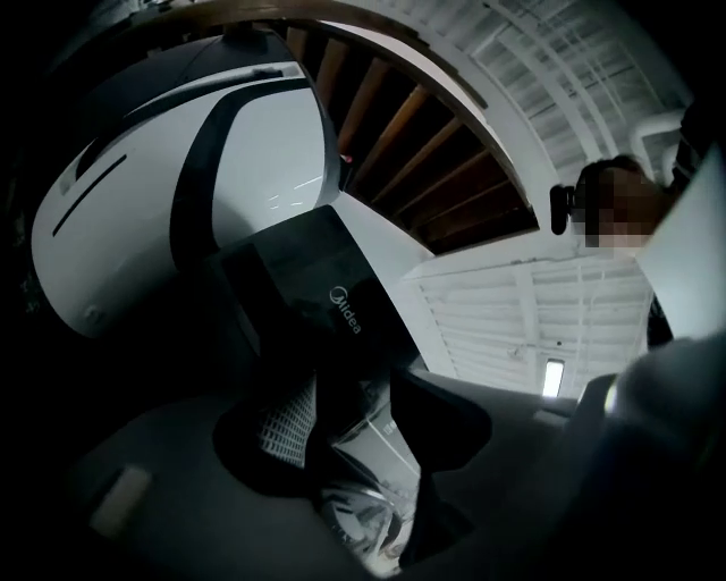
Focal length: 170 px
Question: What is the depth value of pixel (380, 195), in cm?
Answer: 164.0 centimeters

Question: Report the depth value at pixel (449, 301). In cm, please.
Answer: 261.2 centimeters

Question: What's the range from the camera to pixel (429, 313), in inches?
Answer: 126.1 inches

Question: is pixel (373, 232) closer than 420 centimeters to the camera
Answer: Yep

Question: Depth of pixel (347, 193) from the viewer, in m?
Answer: 1.716 meters

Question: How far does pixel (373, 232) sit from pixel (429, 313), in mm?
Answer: 2133 millimeters

